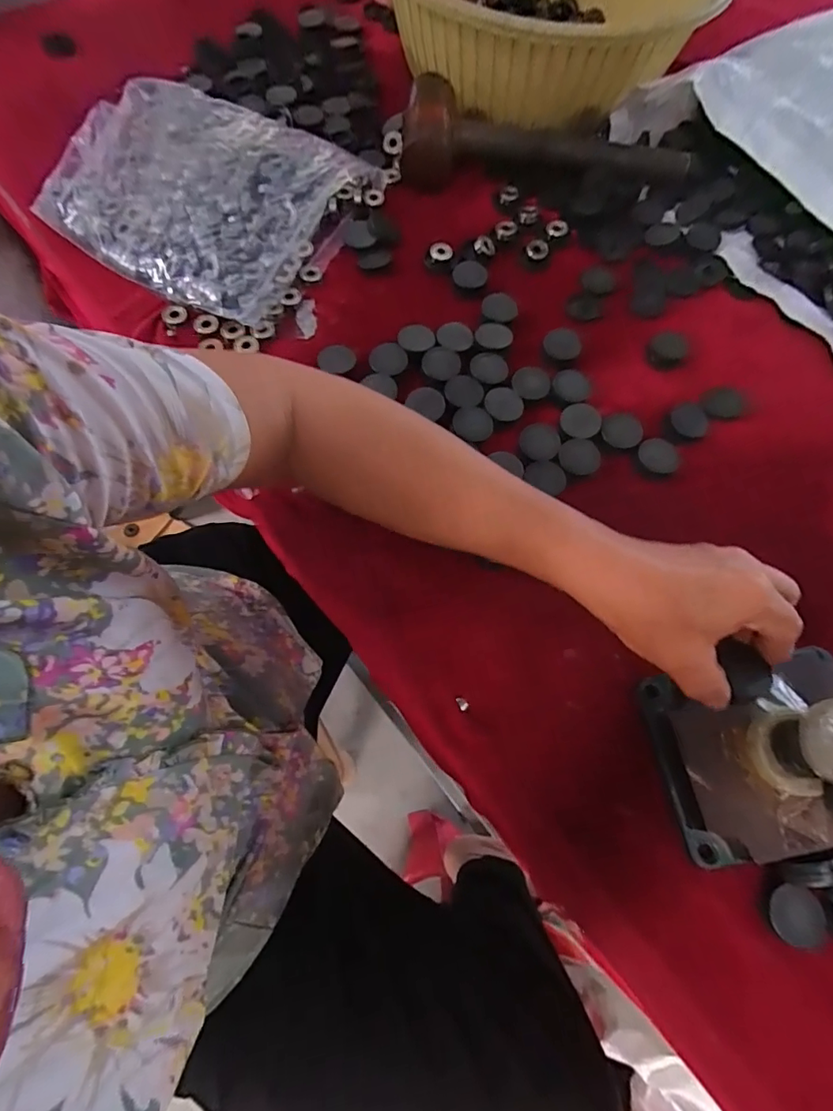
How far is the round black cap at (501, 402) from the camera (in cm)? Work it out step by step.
Opposite edges: (484, 404), (524, 404)
True size across the view: about 3.4 cm
Size in pixels = 524 - 484 = 40 px
Focal length: about 510 px
Distance = focal length * true size / size in pixels = 510 * 3.4 / 40 = 43.4 cm
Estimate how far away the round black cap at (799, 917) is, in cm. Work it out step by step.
Opposite edges: (799, 885), (799, 949)
True size across the view: about 3.8 cm
Size in pixels = 949 - 885 = 64 px
Distance = focal length * true size / size in pixels = 510 * 3.8 / 64 = 30.3 cm
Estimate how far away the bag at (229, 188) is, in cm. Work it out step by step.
Opposite edges: (79, 126), (310, 252)
True size across the view: about 26.1 cm
Size in pixels = sqrt((310 - 79)^2 + (252 - 126)^2) = 263 px
Distance = focal length * true size / size in pixels = 510 * 26.1 / 263 = 50.6 cm
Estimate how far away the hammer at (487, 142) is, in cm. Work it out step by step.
Opposite edges: (412, 87), (690, 175)
True size across the view: about 30.4 cm
Size in pixels = sqrt((690 - 412)^2 + (175 - 87)^2) = 292 px
Distance = focal length * true size / size in pixels = 510 * 30.4 / 292 = 53.1 cm
